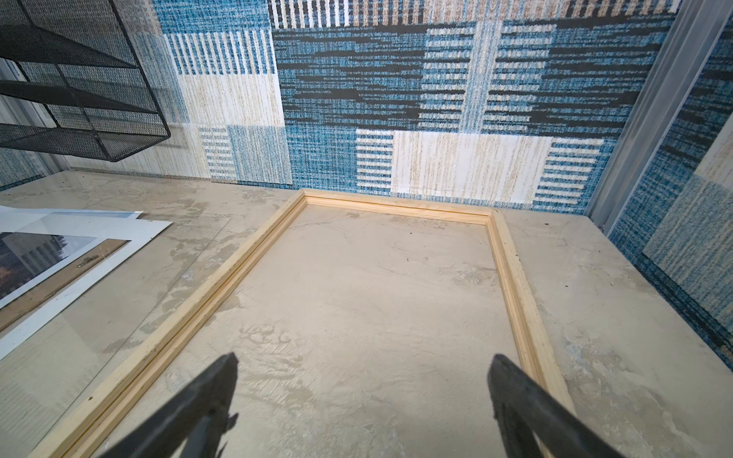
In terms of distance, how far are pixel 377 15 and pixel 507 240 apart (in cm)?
35.8

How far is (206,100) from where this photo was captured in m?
0.503

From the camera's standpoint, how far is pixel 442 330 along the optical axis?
247 mm

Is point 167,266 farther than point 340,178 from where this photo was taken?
No

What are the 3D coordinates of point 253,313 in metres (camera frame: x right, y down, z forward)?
(-0.113, 0.084, 0.266)

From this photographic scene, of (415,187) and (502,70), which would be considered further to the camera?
(415,187)

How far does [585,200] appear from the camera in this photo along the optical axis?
0.442 metres

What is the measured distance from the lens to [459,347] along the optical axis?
232mm

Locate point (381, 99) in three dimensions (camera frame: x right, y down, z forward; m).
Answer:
(0.033, -0.201, 0.438)

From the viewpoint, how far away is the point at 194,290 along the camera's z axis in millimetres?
292

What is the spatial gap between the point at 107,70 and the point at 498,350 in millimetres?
722

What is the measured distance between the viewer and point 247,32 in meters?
0.432

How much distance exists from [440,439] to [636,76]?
1.615 ft

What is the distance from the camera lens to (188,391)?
74 mm

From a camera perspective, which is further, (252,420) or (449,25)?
(449,25)

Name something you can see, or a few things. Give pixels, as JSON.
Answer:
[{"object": "clear sheet", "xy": [131, 302]}]

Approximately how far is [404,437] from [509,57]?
455 millimetres

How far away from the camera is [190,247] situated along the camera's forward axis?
0.357 m
